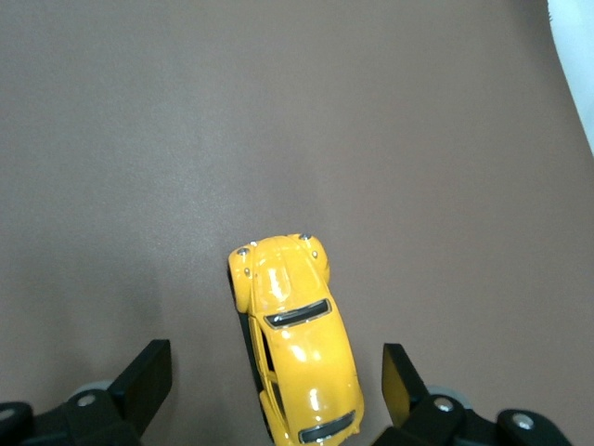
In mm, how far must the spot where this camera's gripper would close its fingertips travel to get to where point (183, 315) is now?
51

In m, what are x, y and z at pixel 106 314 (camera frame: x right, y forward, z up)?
(-0.089, 0.165, -0.040)

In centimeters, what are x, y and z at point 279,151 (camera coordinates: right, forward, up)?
(-1.1, 20.1, 4.2)

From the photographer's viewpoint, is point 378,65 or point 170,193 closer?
point 170,193

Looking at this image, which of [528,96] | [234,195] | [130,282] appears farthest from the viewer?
[528,96]

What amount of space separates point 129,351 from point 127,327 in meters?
0.011

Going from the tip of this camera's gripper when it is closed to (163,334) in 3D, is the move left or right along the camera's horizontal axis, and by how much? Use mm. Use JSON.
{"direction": "left", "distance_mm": 54}

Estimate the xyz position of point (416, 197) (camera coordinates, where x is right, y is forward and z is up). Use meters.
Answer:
(0.071, 0.218, 0.018)

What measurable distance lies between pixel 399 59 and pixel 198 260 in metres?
0.179

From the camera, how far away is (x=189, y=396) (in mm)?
168

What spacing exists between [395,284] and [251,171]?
10.3 cm

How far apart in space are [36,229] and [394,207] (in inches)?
7.26

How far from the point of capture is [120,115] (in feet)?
0.596

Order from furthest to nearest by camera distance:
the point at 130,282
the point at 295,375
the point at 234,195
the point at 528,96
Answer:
the point at 528,96 → the point at 234,195 → the point at 130,282 → the point at 295,375

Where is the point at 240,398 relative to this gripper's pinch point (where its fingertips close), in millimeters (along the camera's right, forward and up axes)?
(-18, 9, -20)

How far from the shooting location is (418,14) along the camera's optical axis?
0.801ft

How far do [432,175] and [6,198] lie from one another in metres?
0.226

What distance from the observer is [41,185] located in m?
0.167

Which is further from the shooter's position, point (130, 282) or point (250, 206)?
point (250, 206)

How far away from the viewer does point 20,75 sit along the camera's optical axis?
173 mm

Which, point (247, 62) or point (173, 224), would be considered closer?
point (173, 224)

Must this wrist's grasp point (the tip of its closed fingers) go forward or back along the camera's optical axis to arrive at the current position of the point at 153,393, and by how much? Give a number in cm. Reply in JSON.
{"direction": "back", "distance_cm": 3.2}

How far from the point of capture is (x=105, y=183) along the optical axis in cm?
17.4

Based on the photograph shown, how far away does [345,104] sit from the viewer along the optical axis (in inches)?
8.54

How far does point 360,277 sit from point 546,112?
193 millimetres

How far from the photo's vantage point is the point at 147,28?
193 mm

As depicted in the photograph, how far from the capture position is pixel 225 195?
0.189m
